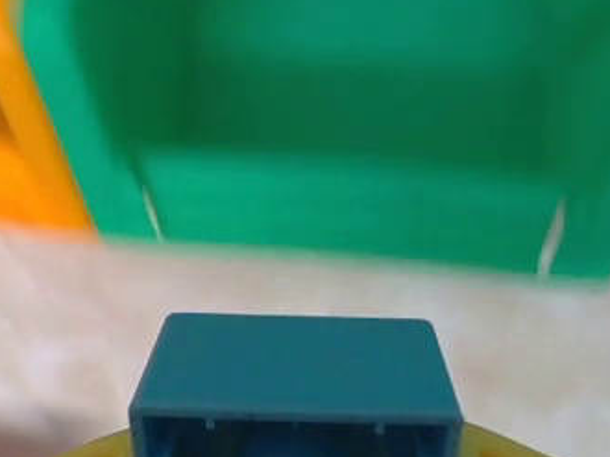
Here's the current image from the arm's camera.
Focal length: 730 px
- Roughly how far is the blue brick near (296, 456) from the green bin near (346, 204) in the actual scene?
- 0.093 m
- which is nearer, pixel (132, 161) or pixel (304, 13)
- pixel (132, 161)
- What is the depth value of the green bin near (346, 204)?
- 0.161 m
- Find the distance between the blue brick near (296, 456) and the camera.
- 0.073 m
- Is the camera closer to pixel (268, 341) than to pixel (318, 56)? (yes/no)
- yes
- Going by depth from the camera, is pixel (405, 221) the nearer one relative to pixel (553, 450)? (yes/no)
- yes
